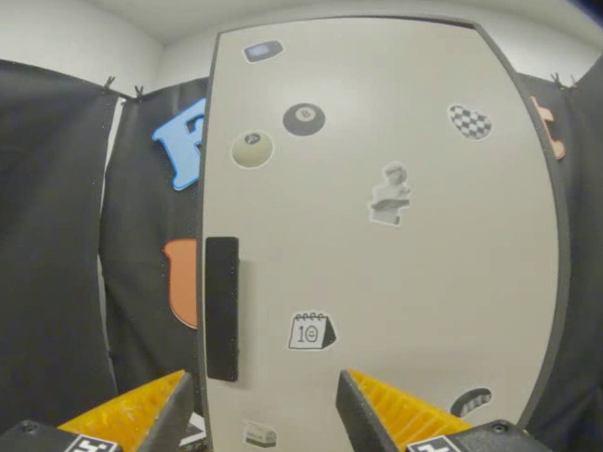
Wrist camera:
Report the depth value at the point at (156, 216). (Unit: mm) 975 mm
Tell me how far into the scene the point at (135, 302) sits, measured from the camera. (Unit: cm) 92.0 cm
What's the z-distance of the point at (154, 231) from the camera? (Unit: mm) 963 mm
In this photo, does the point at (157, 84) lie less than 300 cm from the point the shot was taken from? yes
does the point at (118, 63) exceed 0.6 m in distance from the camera yes
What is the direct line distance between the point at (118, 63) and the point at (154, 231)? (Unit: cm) 154.9 cm
